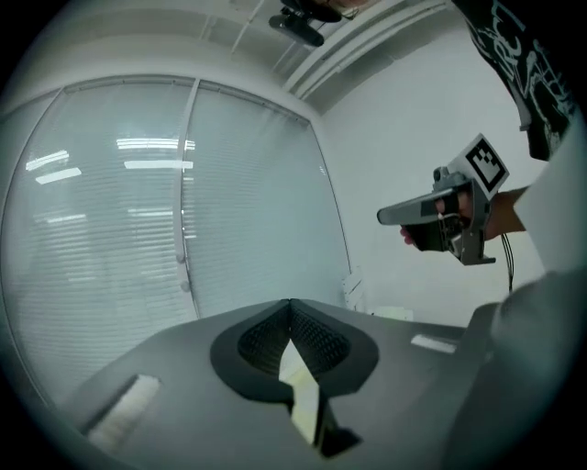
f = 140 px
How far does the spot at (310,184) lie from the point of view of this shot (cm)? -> 98.8 cm
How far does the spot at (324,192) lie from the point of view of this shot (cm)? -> 108.2 cm
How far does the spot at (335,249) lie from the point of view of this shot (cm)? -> 104.5 cm
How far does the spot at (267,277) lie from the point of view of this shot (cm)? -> 65.6 cm
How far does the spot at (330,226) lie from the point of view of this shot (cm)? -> 105.8 cm
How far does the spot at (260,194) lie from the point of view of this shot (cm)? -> 70.9 cm
